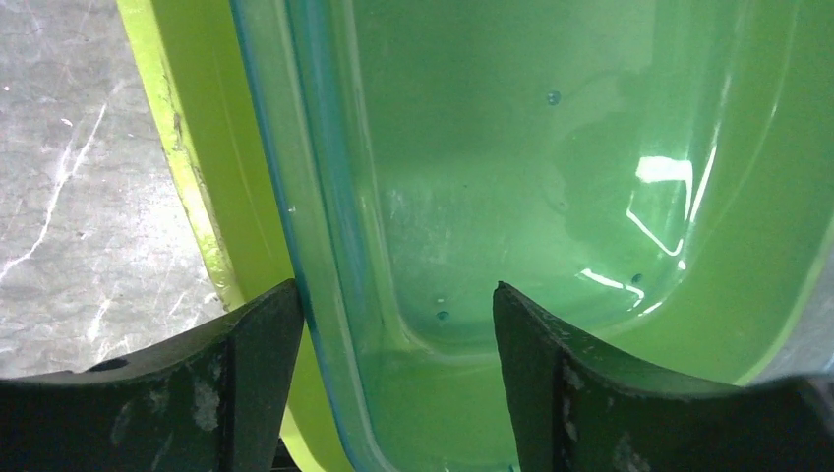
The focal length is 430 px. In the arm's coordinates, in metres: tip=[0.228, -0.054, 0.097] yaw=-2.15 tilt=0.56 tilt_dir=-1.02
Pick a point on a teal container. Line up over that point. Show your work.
Teal container: pixel (565, 147)
Spot straight below the gripper: (364, 215)
Gap right in the image ≈ 0.109 m
Gap up in the image ≈ 0.032 m
Image right, in the arm's axes = (cos(yaw), sin(yaw)) = (cos(-2.15), sin(-2.15)) = (-0.547, -0.837)
Image up, in the arm's axes = (-sin(yaw), cos(yaw)) = (0.837, -0.547)
Move = gap right · image right + gap up · image up = 0.109 · (-0.547, -0.837) + 0.032 · (0.837, -0.547) = (-0.033, -0.109) m
Goal = tip + move = (0.228, -0.054) + (-0.033, -0.109) = (0.195, -0.163) m
Length of the move = √((-0.033)² + (-0.109)²) = 0.114 m
Already lined up (within 0.02 m)? 0.114 ≥ 0.02, so no
